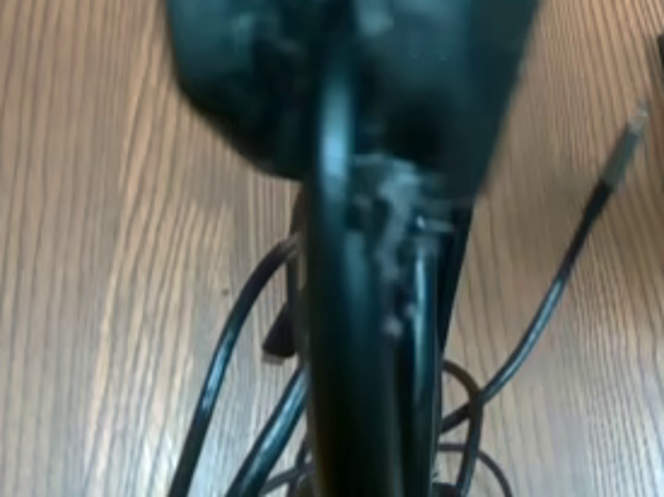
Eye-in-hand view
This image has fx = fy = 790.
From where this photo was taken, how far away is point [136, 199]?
I'd say 50.5 cm.
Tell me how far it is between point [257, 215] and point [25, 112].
Around 17.2 cm.
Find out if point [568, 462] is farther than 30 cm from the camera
Yes
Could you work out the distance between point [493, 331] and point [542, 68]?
About 19.7 cm apart.
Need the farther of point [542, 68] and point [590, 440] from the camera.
Point [542, 68].
